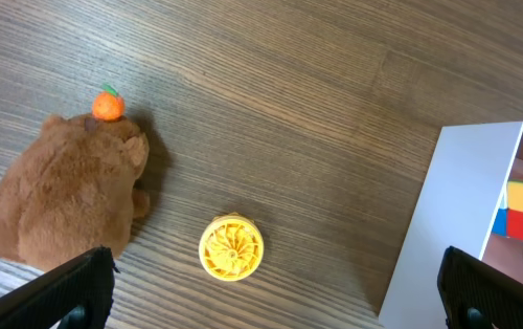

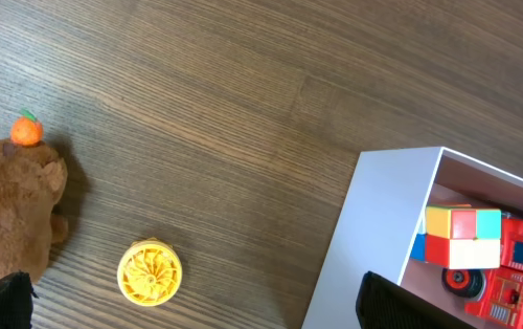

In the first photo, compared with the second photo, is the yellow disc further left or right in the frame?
right

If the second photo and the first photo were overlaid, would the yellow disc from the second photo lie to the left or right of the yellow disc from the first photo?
left

